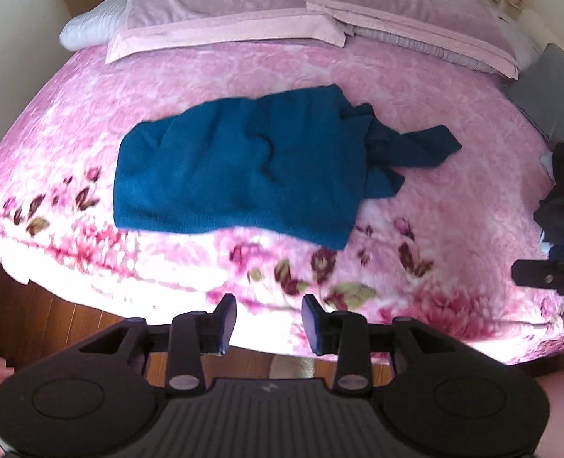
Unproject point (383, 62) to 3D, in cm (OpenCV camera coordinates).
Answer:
(30.7, -49.4, 72.0)

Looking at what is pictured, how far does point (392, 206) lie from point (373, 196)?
0.047m

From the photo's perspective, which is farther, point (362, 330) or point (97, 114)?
point (97, 114)

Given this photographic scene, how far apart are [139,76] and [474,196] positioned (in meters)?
0.922

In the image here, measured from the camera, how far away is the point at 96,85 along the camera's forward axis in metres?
0.673

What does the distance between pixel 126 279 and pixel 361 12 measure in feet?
3.006

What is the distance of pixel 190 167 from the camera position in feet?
1.583

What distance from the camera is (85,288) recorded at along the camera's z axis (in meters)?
0.443

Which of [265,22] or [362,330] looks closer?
[362,330]

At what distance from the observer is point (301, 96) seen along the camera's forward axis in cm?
55.5

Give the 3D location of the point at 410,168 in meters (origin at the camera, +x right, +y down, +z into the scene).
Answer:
(0.260, -0.124, 0.537)

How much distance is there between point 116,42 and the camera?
66.2cm

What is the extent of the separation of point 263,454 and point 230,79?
76.9 cm

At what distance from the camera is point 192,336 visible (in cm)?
8.2

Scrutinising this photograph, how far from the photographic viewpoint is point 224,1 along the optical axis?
0.659 m

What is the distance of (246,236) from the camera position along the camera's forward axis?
1.512 feet

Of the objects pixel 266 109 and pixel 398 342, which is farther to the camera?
pixel 266 109

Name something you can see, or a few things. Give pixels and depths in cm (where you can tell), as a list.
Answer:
- dark teal sweater (244, 169): 49.7 cm
- pink floral bedspread (409, 223): 48.0 cm
- grey cushion (548, 88)
